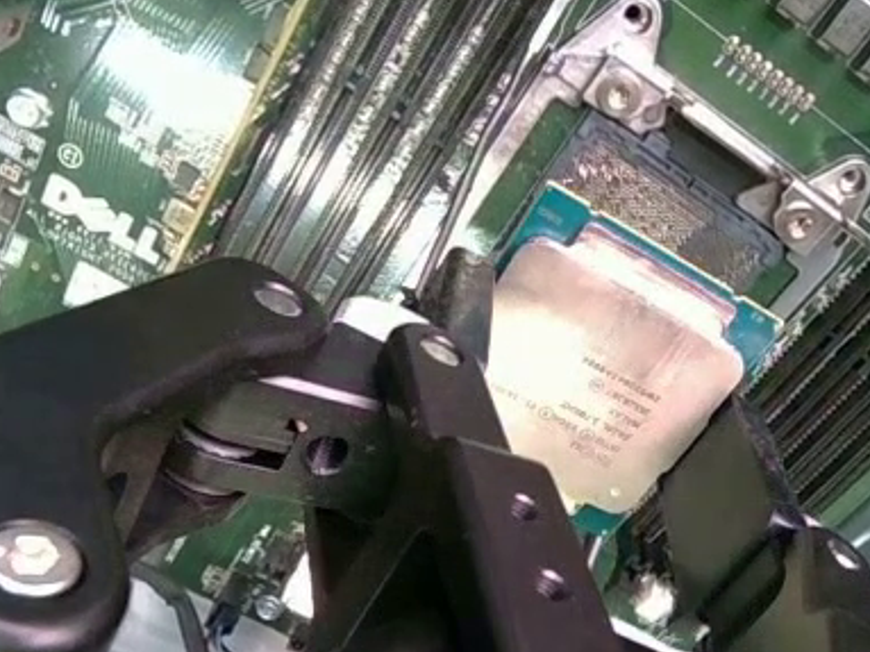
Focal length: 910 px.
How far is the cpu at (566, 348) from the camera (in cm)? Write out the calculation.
True size ~ 4.2 cm
Edge pixels: (493, 299), (697, 435)
Size in the image = sqrt((697 - 493)**2 + (435 - 299)**2) = 245 px
Distance from the camera = focal length * true size / size in the image = 910 * 4.2 / 245 = 15.6 cm
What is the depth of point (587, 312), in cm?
14.0
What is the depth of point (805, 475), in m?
0.225
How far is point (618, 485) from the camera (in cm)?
15.8
